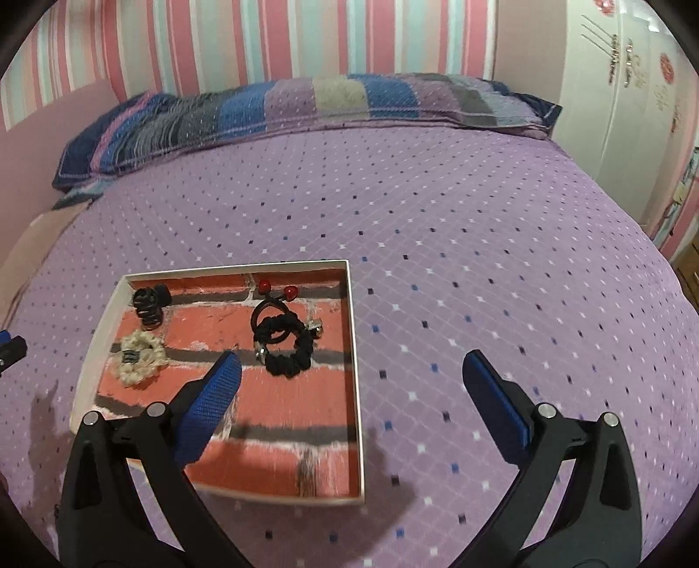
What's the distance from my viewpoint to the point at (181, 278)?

About 12 inches

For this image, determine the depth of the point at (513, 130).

About 30 inches

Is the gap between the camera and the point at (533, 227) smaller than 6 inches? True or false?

False

